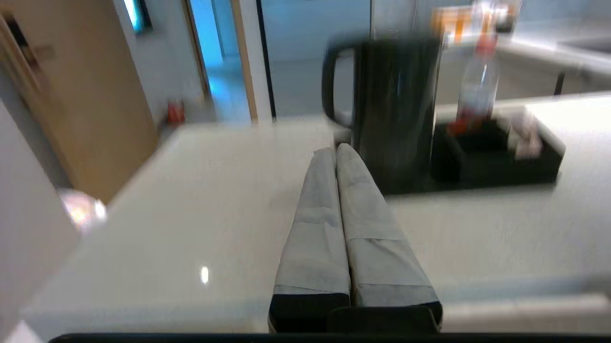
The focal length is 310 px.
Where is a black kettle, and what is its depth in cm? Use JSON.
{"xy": [395, 62], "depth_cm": 46.9}
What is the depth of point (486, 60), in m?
0.585
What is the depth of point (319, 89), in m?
2.097
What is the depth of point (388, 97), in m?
0.499
